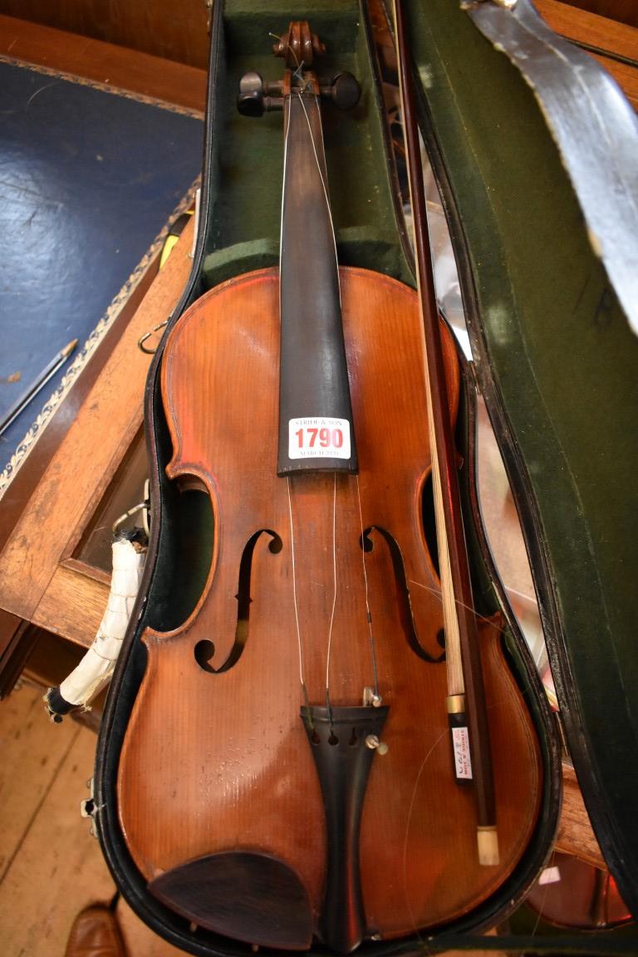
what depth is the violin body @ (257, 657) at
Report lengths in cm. Approx. 36.0 cm
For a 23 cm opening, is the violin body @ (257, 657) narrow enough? Yep
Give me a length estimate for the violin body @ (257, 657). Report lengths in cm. Approx. 34.0 cm
